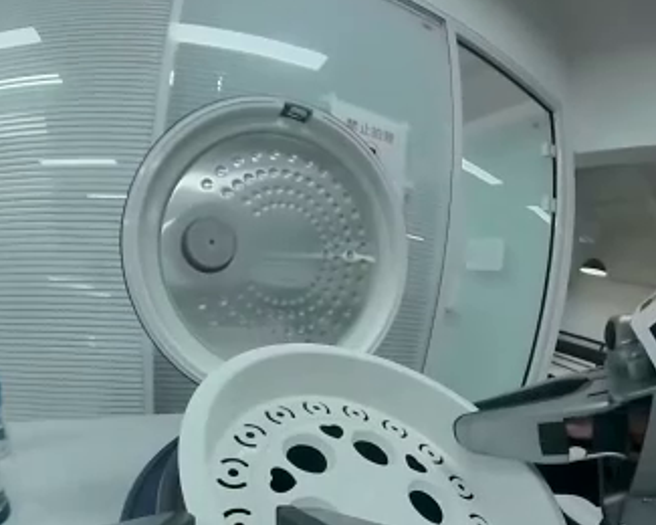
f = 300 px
**Question:** State how much farther from the camera the spot at pixel (97, 414) is than the spot at pixel (212, 299).
A: 34.4 inches B: 68.0 inches C: 134.4 inches D: 17.4 inches
**Answer:** D

**Question:** State how much farther from the camera the spot at pixel (101, 229) is than the spot at pixel (344, 394).
A: 21.0 inches B: 11.7 inches
**Answer:** A

**Question:** State how much farther from the camera the spot at pixel (53, 122) is than the spot at pixel (182, 150).
A: 17.8 inches B: 33.1 inches C: 61.4 inches
**Answer:** A

**Question:** Is the separation between the spot at pixel (124, 184) and the camera under 40 inches?
A: No B: Yes
**Answer:** B

**Question:** Distance of the spot at pixel (182, 150) relative to the spot at pixel (97, 414)?
A: 17.9 inches B: 36.0 inches
**Answer:** B

**Question:** Roughly how far is the spot at pixel (101, 229) from the spot at pixel (53, 122) in the actual scene?
A: 10.2 inches B: 14.6 inches C: 30.1 inches D: 21.0 inches
**Answer:** B

